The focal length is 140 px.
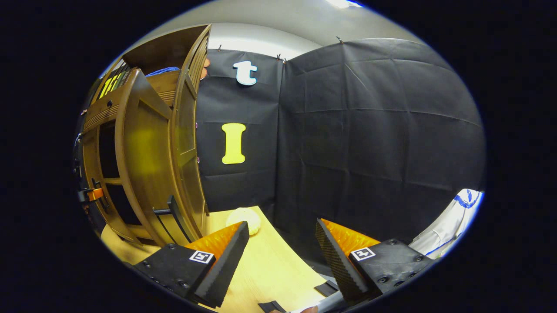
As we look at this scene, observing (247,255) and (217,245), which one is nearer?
(217,245)

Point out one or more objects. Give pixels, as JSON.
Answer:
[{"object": "cabinet", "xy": [143, 152]}, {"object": "white sleeve", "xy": [452, 225]}, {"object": "pale wooden table", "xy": [270, 269]}]

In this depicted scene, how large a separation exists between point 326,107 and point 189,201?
845mm

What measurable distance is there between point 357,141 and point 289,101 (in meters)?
0.628

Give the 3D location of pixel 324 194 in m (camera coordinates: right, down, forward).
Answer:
(0.275, 0.241, 0.788)

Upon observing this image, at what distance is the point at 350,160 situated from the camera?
648 mm

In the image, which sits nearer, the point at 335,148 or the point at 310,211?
the point at 335,148

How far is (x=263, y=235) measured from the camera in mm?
545

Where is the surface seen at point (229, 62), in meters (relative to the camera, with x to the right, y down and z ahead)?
(-0.386, -0.856, 0.766)

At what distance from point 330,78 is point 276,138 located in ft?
2.195

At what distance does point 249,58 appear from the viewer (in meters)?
0.851

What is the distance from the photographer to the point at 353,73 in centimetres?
53.9

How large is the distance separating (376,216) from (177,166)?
2.813ft

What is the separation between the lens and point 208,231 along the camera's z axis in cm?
53.9

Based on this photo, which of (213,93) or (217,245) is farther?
(213,93)

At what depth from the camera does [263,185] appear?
112.9 cm

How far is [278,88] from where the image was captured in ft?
3.409

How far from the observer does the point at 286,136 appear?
3.392 feet
